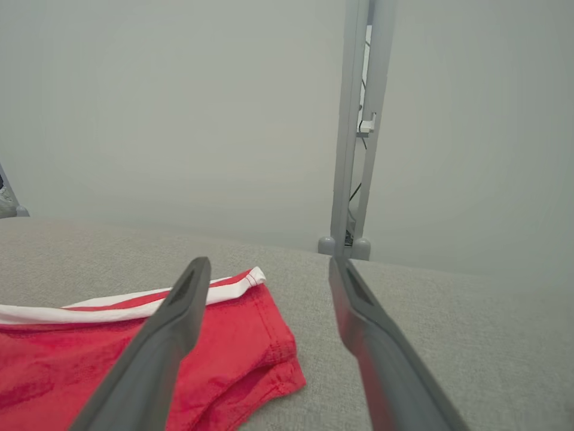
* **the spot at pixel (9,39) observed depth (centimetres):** 63
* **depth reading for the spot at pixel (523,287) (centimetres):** 34
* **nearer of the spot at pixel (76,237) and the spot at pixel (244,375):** spot at pixel (244,375)
